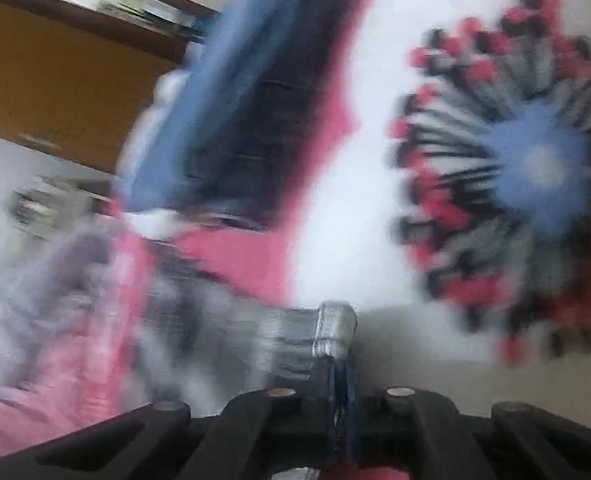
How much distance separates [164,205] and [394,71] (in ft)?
0.47

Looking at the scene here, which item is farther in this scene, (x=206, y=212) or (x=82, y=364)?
(x=82, y=364)

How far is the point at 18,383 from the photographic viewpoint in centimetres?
81.9

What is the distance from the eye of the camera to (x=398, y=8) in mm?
213

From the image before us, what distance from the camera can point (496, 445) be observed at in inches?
3.15

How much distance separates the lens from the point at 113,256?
1034 millimetres

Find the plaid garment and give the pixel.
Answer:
[297, 340]

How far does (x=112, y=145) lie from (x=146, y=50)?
0.60 meters

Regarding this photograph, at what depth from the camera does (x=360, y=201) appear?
7.79 inches

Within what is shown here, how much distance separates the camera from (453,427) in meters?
0.08

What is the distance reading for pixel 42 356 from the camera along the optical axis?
87.6 centimetres

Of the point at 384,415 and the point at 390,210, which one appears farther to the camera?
the point at 390,210

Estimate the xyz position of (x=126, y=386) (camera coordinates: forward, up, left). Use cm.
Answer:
(55.7, -16.5, 19.6)

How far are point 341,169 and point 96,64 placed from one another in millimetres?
2755

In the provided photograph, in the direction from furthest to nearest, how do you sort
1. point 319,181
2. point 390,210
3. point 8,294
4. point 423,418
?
1. point 8,294
2. point 319,181
3. point 390,210
4. point 423,418

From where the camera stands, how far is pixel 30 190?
98.56 inches

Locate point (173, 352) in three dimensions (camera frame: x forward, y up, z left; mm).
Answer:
(370, -82, 91)

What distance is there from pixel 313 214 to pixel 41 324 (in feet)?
2.90
